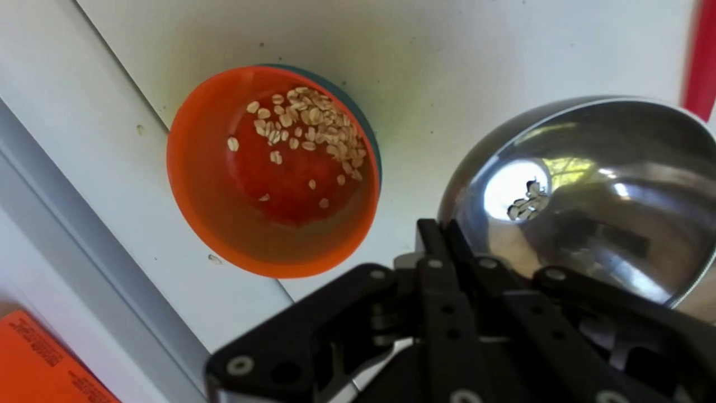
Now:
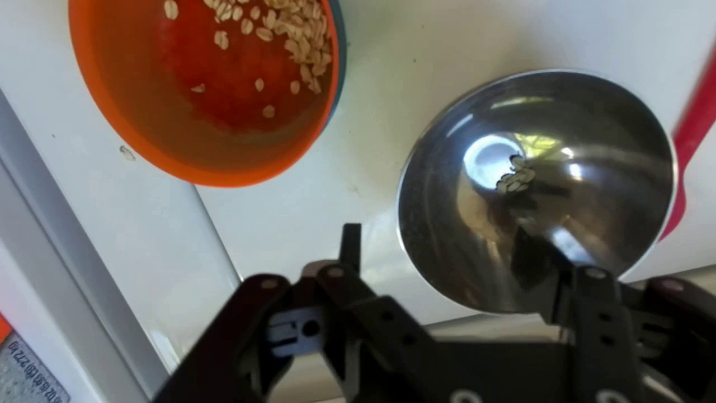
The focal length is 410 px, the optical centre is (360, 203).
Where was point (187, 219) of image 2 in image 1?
[271, 301]
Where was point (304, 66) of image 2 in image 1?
[345, 162]
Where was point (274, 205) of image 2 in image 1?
hidden
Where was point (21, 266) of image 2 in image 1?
[144, 369]
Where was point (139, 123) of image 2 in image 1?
[229, 240]
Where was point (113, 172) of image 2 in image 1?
[206, 276]
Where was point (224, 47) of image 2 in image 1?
[279, 162]
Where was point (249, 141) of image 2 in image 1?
[313, 230]
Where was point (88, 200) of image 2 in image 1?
[190, 303]
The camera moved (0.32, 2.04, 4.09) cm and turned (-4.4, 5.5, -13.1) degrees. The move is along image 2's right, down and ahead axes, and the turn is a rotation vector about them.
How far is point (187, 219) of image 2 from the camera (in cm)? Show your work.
Same point in image 1: (271, 301)
Lens distortion: small
Corrected for the turn = (271, 301) rotated by (4.4, -5.5, 13.1) degrees = (214, 243)
Shift in x = 214 - 187 = 27 px
Pixels from centre = 214 - 360 = -146 px
Depth = (focal length · move right - pixels from centre · move ahead) / shift = (410 · 0.32 - (-146) · 4.09) / 27 = (131.2 - (-597.14)) / 27 = 728.34 / 27 = 27.0 cm
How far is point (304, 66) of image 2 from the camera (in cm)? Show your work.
Same point in image 1: (345, 162)
Lens distortion: small
Corrected for the turn = (345, 162) rotated by (4.4, -5.5, 13.1) degrees = (319, 123)
Shift in y = 123 - 66 = 57 px
Pixels from centre = 123 - 203 = -80 px
Depth = (focal length · move down - pixels from centre · move ahead) / shift = (410 · 2.04 - (-80) · 4.09) / 57 = (836.4 - (-327.2)) / 57 = 1163.6 / 57 = 20.4 cm
